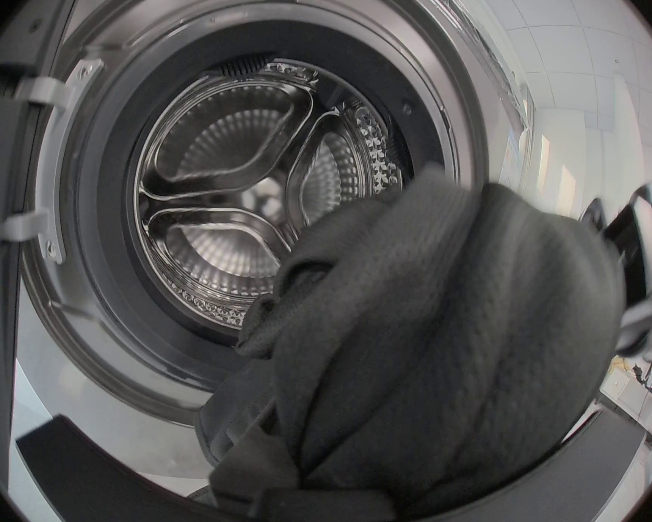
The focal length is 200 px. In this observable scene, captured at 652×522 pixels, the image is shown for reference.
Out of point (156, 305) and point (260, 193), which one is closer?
point (156, 305)

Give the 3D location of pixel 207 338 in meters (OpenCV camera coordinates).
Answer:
(-0.120, 0.079, 0.173)

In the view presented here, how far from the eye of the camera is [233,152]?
32.8 centimetres

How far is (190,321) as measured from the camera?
0.552ft

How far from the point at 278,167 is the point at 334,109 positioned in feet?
0.638

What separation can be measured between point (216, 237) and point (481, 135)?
47.2 centimetres

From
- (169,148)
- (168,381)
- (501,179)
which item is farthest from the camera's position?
(169,148)

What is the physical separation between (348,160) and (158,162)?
0.409 metres

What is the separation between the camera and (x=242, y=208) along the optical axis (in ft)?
1.204

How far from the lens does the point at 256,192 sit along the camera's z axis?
14.33 inches

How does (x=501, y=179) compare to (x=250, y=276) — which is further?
(x=250, y=276)

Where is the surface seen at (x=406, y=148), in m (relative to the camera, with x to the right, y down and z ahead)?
(0.091, -0.127, 0.193)

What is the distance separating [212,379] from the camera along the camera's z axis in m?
0.139

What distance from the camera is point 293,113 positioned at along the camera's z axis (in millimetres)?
349

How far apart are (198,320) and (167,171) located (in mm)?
307

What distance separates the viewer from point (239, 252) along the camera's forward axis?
1.332ft

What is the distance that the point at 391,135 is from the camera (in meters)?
0.192

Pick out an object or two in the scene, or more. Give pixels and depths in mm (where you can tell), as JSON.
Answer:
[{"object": "garment", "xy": [432, 349]}, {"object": "steel drum", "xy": [250, 213], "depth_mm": 371}]
